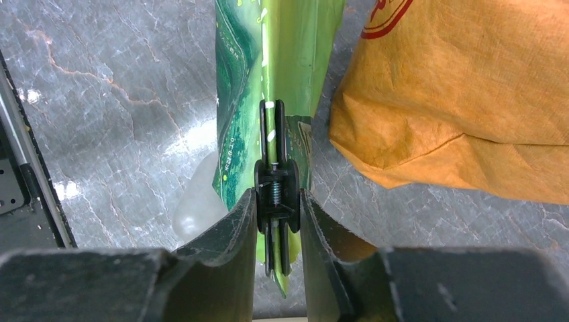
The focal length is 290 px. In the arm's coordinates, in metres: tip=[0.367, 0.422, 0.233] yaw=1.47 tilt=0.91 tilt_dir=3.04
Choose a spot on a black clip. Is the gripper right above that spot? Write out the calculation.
Black clip: at (277, 186)
Spot straight below the gripper: (279, 195)
Error right in the picture ≈ -0.001 m
Error up in the picture ≈ 0.005 m
Picture right, in the arm's axes = (cos(yaw), sin(yaw)) = (cos(1.47), sin(1.47)) = (0.101, 0.995)
Picture up, in the arm's axes = (-sin(yaw), cos(yaw)) = (-0.995, 0.101)
Move = error right · picture right + error up · picture up = -0.001 · (0.101, 0.995) + 0.005 · (-0.995, 0.101) = (-0.005, 0.000) m
Target = tip + move = (0.367, 0.422) + (-0.005, 0.000) = (0.362, 0.422) m
Distance to move = √((-0.005)² + 0.000²) = 0.005 m
Lined up (within 0.02 m)? 0.005 < 0.02, so yes
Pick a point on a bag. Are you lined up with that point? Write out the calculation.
Bag: at (451, 105)
Spot straight below the gripper: (279, 195)
Error right in the picture ≈ 0.121 m
Error up in the picture ≈ 0.057 m
Picture right, in the arm's axes = (cos(yaw), sin(yaw)) = (cos(1.47), sin(1.47)) = (0.101, 0.995)
Picture up, in the arm's axes = (-sin(yaw), cos(yaw)) = (-0.995, 0.101)
Move = error right · picture right + error up · picture up = 0.121 · (0.101, 0.995) + 0.057 · (-0.995, 0.101) = (-0.044, 0.126) m
Target = tip + move = (0.367, 0.422) + (-0.044, 0.126) = (0.323, 0.548) m
Distance to move = √((-0.044)² + 0.126²) = 0.133 m
Lined up (within 0.02 m)? 0.133 ≥ 0.02, so no
